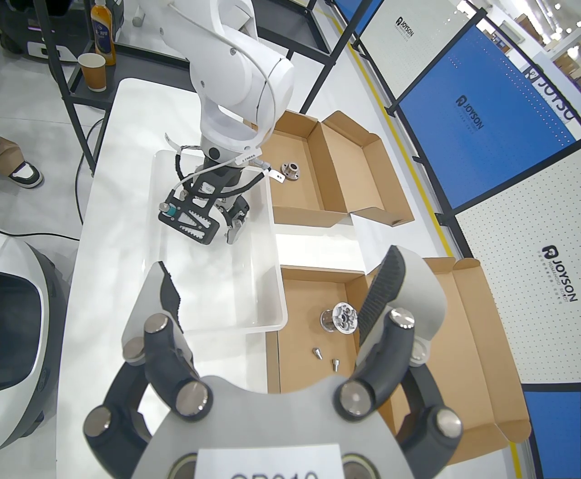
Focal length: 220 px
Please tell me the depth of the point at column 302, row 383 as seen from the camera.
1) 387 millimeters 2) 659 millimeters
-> 1
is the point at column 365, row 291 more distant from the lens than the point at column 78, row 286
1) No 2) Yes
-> 2
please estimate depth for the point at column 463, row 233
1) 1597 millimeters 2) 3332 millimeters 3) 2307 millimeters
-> 1
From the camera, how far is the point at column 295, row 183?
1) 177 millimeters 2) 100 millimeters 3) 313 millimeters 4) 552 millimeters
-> 4
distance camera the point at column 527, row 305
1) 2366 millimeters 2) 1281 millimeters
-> 2
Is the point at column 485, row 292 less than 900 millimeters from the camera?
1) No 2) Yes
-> 2
